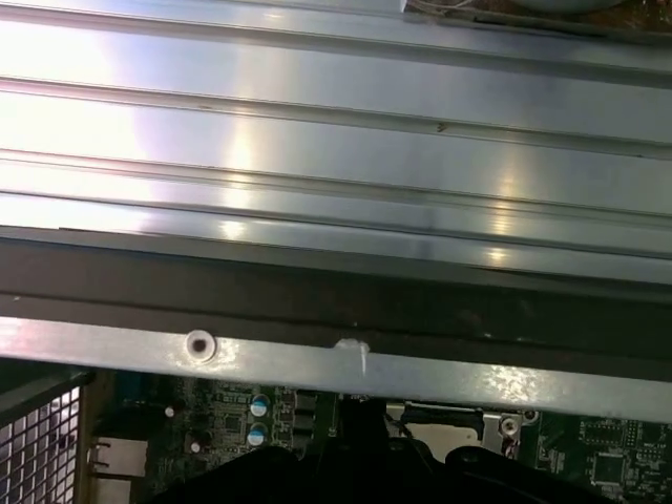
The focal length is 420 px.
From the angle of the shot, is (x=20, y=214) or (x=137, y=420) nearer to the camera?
(x=137, y=420)

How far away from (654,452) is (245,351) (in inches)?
9.94

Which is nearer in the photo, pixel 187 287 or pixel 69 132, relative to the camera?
pixel 187 287

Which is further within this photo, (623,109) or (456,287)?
(623,109)

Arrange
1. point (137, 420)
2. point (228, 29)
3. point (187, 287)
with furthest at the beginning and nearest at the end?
point (228, 29), point (137, 420), point (187, 287)

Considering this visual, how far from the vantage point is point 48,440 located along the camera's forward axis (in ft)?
0.524

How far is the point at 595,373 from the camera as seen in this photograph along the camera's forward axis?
6.3 centimetres

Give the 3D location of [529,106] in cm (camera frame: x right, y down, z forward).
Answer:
(10.9, -8.4, 23.1)

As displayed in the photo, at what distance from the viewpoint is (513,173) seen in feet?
0.775

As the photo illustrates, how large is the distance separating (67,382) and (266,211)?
126mm

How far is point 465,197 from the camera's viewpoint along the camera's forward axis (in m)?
0.240

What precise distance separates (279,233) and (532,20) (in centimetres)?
18.1

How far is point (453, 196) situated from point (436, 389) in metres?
0.192

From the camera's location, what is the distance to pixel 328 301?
0.062 meters

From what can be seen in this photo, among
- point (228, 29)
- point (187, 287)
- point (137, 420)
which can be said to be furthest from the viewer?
point (228, 29)

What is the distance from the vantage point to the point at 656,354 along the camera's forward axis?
0.063m

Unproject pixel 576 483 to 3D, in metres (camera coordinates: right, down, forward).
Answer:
(0.128, 0.119, 0.216)

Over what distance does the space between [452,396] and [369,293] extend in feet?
0.067

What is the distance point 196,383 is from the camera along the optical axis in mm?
214

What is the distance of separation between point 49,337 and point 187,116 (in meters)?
0.196

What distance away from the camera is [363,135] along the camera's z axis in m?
0.234

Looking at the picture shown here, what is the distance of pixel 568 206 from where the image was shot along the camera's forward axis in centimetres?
24.0

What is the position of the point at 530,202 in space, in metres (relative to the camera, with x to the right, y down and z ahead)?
(0.114, -0.032, 0.240)
